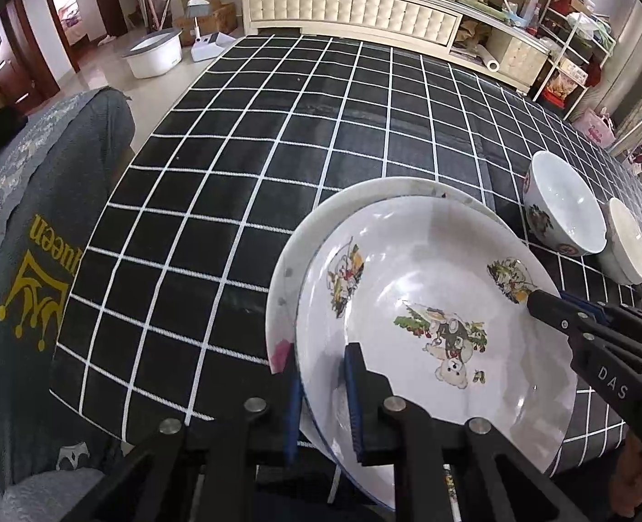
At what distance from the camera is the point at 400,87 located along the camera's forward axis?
0.982 ft

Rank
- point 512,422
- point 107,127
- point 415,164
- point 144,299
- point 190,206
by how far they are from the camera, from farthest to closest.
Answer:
point 107,127 > point 415,164 > point 190,206 > point 144,299 > point 512,422

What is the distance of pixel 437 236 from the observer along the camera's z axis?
0.521 feet

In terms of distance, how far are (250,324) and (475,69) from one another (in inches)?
69.87

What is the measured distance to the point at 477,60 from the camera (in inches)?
43.98

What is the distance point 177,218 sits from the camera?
204 millimetres

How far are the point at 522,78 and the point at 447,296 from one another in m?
1.846

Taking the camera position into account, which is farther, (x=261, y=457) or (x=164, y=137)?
(x=164, y=137)

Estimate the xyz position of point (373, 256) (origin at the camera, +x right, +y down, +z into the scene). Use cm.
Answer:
(2.8, -0.2, 14.8)

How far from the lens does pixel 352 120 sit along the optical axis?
0.854 ft

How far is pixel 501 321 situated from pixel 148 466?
0.633 ft

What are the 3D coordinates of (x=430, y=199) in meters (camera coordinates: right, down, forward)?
(0.065, -0.037, 0.154)

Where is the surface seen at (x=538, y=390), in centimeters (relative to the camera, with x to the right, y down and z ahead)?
(14.2, 8.2, 12.5)

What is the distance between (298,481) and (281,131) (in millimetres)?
286

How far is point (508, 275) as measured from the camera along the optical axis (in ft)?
0.512

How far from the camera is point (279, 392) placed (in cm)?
8.2

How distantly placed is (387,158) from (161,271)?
0.213 metres

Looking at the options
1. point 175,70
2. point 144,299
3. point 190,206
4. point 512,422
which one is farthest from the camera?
point 175,70

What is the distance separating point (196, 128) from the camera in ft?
0.818

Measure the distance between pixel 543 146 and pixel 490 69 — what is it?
1396 mm

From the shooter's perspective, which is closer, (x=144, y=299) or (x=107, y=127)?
(x=144, y=299)

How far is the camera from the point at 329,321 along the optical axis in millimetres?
121

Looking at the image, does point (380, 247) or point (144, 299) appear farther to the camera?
point (144, 299)
